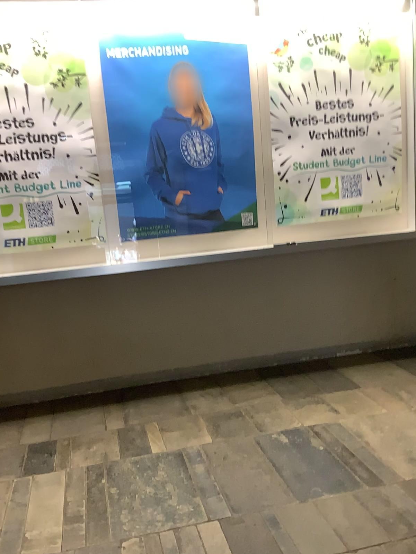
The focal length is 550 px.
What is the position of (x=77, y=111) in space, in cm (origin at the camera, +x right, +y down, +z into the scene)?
(-71, -91, 304)

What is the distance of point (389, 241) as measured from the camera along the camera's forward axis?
3.60 metres

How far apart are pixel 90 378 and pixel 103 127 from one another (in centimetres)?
147

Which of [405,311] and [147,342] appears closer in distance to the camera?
[147,342]

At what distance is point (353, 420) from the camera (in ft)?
8.71

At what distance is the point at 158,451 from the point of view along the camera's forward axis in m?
2.52

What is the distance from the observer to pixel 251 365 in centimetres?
350

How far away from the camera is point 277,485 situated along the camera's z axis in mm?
2149

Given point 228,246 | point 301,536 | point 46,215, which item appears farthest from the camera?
point 228,246

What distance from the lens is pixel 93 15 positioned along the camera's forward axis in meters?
2.96

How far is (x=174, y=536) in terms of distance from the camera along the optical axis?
188 centimetres

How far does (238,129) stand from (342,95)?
2.24 ft

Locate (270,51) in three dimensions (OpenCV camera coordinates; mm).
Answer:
(358, -1301, 3225)

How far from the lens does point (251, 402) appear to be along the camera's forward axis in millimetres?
2987

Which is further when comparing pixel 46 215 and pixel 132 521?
pixel 46 215

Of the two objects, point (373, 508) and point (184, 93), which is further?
point (184, 93)

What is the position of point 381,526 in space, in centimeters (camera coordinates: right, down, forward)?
(58, 84, 185)

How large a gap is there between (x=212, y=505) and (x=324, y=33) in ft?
8.75

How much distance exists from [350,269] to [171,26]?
5.98 feet

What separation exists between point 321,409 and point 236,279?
998 millimetres

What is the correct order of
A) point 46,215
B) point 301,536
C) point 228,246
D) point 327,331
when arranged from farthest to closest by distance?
1. point 327,331
2. point 228,246
3. point 46,215
4. point 301,536

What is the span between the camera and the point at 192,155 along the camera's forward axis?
10.6 ft

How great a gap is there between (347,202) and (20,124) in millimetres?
1975
